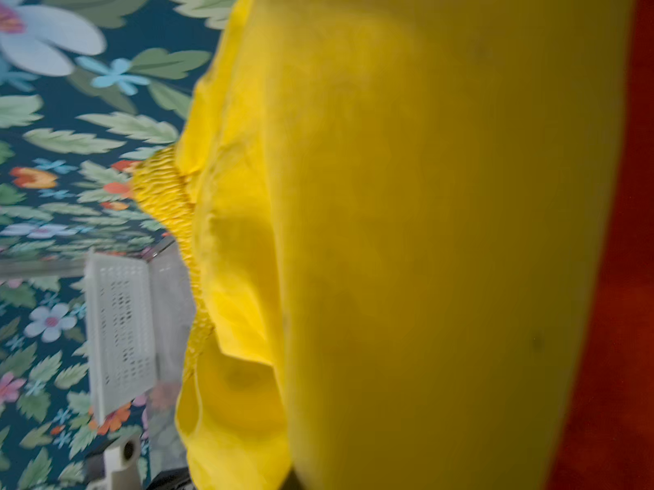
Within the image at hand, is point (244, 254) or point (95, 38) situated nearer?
point (244, 254)

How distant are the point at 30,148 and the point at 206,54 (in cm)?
22.3

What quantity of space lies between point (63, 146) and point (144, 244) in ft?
1.588

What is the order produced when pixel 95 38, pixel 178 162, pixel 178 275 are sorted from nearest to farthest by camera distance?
1. pixel 178 162
2. pixel 95 38
3. pixel 178 275

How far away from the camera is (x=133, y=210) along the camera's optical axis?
49.1cm

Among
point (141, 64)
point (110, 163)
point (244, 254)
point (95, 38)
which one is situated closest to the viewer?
point (244, 254)

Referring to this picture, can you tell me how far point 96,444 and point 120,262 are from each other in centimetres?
53.4

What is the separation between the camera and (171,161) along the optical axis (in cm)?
16.0

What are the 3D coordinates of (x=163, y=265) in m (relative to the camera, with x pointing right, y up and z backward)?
(-0.338, -0.039, -0.611)

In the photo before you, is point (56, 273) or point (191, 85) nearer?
point (191, 85)

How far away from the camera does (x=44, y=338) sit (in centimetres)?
79.2

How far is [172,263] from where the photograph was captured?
1.847ft

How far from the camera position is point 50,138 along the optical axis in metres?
0.277

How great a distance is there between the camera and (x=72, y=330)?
828 millimetres

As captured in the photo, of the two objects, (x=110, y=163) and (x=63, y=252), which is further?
(x=63, y=252)

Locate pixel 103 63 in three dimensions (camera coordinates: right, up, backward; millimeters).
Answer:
(-152, 117, -201)

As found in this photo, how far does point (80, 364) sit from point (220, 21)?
0.986m

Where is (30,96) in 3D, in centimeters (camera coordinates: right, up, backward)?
(-22.0, 10.5, -22.6)

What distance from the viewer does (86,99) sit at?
9.15 inches

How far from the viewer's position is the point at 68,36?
7.07 inches

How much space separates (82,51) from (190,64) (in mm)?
61

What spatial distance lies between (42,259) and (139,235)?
0.968ft

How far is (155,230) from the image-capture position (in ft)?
2.035
